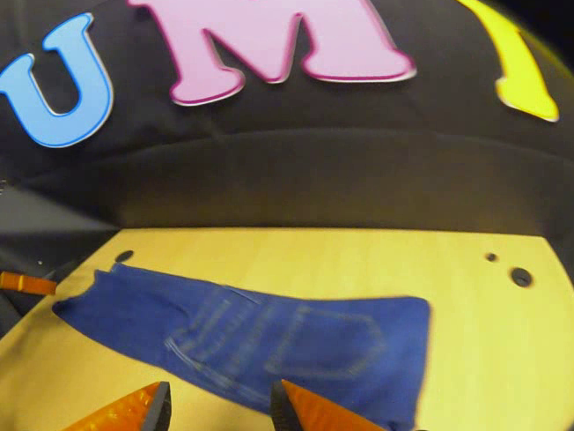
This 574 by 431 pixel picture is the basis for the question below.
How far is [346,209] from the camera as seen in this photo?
1.797 feet

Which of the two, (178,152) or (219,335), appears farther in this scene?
(178,152)

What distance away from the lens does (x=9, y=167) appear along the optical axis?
0.515m

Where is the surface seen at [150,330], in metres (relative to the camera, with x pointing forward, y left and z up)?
(0.370, 0.210, -0.206)

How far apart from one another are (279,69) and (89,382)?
60.7 centimetres

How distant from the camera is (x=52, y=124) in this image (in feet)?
1.444

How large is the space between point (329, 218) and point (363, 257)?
0.113m

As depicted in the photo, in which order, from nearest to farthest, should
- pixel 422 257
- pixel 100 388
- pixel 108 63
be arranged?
1. pixel 100 388
2. pixel 108 63
3. pixel 422 257

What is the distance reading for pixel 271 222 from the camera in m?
0.614

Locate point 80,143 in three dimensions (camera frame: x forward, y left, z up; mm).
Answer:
(481, 433, 208)

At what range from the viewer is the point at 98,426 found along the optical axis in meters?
0.061

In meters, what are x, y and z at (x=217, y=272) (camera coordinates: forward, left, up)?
(0.520, 0.133, -0.126)

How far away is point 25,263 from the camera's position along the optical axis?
69.3cm

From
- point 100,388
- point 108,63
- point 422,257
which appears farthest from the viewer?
point 422,257

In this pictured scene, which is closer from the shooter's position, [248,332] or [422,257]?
[248,332]

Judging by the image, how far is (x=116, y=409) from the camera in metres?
0.079

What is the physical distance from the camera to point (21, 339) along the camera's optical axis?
1.118ft

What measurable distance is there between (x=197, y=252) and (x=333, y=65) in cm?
50.4

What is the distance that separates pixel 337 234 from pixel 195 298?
331 mm

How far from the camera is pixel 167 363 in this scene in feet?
0.997

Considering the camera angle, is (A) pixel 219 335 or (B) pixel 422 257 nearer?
(A) pixel 219 335

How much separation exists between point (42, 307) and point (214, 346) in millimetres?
494

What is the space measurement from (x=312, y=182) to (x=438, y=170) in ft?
0.765
